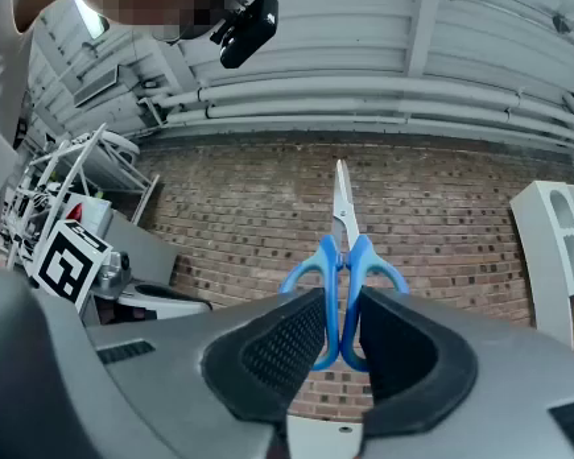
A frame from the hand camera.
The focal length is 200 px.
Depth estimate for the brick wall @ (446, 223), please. Maybe 0.96 m.
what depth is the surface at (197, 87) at Depth: 1.70 m.
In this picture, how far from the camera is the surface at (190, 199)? I'd say 1.55 m.
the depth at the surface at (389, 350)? 0.08 m, roughly.
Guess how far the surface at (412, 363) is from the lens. Estimated at 0.06 m.
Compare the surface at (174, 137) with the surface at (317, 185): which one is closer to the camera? The surface at (317, 185) is the nearer one.
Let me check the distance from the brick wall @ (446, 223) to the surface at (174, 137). Estimated: 2.59 m.
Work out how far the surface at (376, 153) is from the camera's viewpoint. The surface at (376, 153) sits about 1.26 m away.
